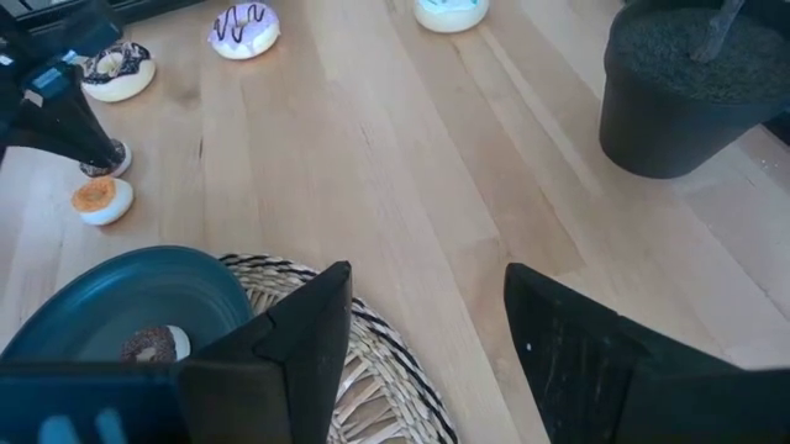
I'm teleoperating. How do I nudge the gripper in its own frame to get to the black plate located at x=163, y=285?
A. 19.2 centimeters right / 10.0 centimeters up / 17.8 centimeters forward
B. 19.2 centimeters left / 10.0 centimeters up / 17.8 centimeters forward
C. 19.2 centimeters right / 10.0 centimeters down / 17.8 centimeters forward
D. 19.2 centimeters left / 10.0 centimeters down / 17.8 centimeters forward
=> D.
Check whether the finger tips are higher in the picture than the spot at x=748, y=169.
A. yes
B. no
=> B.
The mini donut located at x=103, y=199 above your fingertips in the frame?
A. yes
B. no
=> A.
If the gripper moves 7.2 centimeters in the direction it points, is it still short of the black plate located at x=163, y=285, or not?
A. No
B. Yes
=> B.
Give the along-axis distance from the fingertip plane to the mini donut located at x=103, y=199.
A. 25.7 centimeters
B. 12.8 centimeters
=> A.
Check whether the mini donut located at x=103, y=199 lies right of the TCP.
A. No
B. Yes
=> A.
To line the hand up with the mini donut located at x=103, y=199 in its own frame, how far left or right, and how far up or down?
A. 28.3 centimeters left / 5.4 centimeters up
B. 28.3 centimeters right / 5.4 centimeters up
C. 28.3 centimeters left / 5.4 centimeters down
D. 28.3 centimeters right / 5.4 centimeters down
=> C.
